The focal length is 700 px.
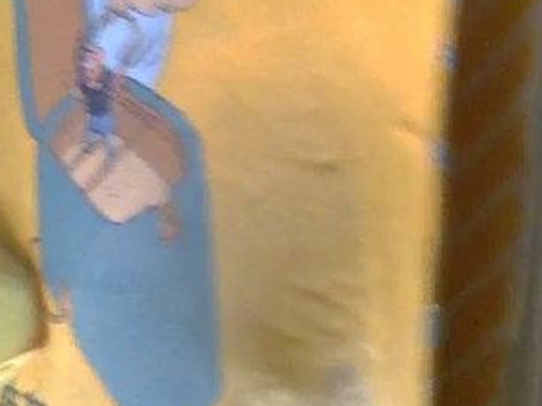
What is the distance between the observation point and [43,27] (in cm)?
12.7

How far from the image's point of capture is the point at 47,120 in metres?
0.130

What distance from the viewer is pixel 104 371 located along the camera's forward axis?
0.125 meters

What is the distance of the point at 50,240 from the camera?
0.135 m

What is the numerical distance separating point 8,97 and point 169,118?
0.060 m

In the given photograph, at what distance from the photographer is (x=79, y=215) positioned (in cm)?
12.5

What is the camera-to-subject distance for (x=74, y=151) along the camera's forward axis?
124mm

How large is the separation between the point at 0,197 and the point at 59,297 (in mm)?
33

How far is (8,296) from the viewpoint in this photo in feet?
0.470

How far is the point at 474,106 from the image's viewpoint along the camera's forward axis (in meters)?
0.068

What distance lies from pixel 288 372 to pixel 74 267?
0.055 meters

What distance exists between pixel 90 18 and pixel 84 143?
2.2cm

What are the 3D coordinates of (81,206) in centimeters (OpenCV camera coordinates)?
(-3.3, 0.0, 12.4)

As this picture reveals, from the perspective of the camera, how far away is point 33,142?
0.137 metres

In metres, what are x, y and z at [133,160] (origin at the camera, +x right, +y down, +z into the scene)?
(-0.021, -0.007, 0.109)

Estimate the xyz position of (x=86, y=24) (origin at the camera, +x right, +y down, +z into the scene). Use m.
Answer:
(-0.031, -0.030, 0.115)

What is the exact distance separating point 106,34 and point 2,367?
0.078 metres
